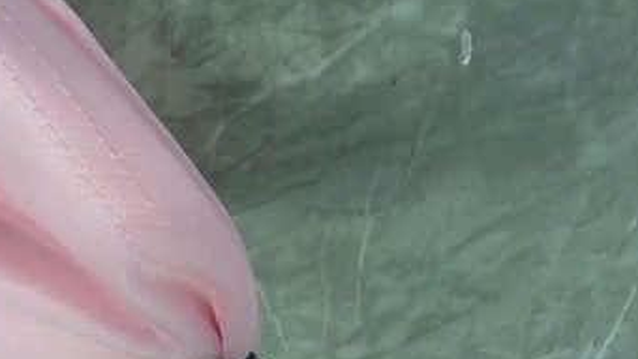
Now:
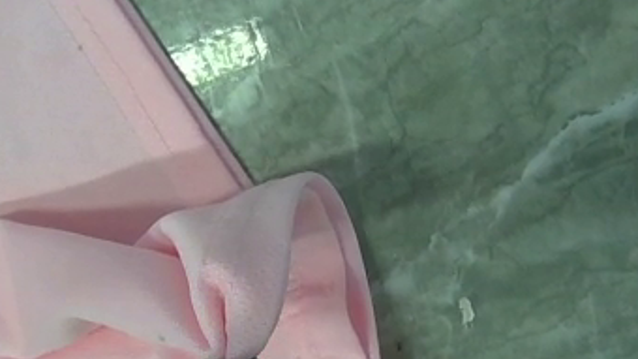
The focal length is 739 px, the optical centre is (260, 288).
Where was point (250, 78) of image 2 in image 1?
out of view
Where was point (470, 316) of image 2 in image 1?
[467, 52]
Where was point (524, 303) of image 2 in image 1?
[519, 41]
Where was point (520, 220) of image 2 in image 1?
out of view
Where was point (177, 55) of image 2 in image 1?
out of view
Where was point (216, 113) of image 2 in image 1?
out of view
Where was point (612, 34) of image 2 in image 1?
out of view
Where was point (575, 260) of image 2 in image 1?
[571, 0]
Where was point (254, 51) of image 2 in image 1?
out of view
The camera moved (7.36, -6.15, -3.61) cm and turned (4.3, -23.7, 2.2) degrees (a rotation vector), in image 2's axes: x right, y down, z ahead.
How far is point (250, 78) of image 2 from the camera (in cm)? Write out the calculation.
Match in image 1: out of view, so can't triangulate
Depth ≈ 19.4 cm
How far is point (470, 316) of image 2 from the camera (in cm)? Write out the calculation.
Match in image 1: (467, 52)
Lens distortion: small
With the camera's turn undone = (467, 52) rotated by (-4.3, 23.7, -2.2) degrees = (843, 48)
Disparity in x = 843 - 470 = 373 px
Pixels from centre = 843 - 260 = 583 px
Depth = (focal length · move right - pixels from centre · move ahead) / disparity = (739 · 7.36 - 583 · (-3.61)) / 373 = (5439.04 - (-2104.63)) / 373 = 7543.67 / 373 = 20.2 cm
